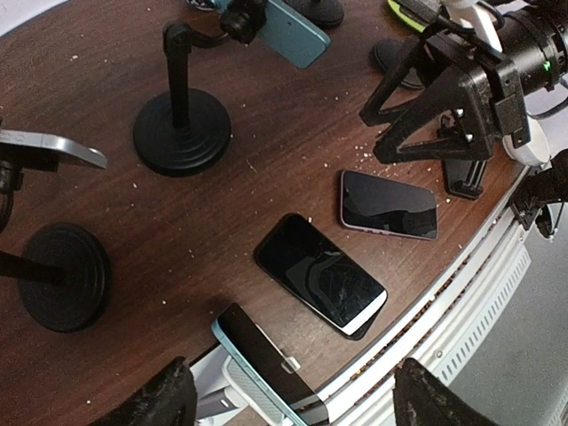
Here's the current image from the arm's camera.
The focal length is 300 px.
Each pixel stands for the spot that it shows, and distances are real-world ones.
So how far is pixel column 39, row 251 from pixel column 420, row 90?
581 mm
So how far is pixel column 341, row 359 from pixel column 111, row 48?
500 mm
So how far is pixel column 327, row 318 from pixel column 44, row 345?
306 mm
